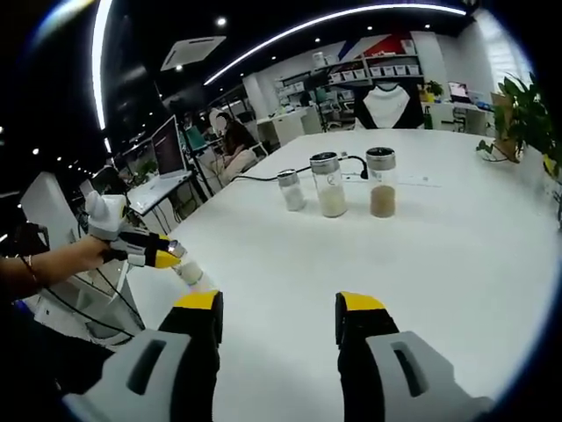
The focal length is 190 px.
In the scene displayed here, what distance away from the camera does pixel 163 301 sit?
0.981 feet

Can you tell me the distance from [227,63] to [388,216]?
5200 millimetres

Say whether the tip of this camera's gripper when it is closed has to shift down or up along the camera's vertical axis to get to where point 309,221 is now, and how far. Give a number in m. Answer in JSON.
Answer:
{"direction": "up", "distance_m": 0.032}

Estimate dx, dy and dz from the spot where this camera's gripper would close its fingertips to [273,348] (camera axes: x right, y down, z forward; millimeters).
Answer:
(-18, 117, 57)

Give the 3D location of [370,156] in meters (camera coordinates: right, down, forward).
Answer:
(0.154, -0.090, 0.275)

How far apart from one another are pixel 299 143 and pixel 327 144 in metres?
0.210

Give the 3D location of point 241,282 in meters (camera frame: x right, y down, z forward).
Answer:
(-0.065, 0.124, 0.298)

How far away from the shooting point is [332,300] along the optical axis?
22.0cm

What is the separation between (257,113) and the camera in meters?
5.317

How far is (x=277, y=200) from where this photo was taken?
50.3 centimetres

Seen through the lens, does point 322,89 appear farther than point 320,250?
Yes

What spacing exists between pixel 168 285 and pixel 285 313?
283 mm

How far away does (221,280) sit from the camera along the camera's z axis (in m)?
0.315

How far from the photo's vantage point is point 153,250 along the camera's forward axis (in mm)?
257

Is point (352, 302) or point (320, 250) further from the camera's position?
point (320, 250)

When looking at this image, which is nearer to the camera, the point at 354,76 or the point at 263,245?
the point at 263,245

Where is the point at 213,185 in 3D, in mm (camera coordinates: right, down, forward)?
(-778, -307, 2113)

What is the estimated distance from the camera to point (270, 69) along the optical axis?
442.1 centimetres

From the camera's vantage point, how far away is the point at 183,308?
0.257 feet

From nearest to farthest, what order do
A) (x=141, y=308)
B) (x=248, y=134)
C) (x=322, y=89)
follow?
(x=141, y=308) → (x=248, y=134) → (x=322, y=89)

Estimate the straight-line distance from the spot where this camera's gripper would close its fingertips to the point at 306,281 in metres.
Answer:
0.146

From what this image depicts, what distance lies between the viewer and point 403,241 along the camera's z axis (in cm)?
25.1

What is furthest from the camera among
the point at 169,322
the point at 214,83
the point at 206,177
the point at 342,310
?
the point at 214,83

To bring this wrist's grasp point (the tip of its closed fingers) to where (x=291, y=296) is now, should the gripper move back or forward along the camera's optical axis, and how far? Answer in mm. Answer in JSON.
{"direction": "forward", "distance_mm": 119}

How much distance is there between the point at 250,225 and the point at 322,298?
0.261 metres

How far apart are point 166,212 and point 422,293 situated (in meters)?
1.959

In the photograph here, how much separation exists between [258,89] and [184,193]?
4.257 meters
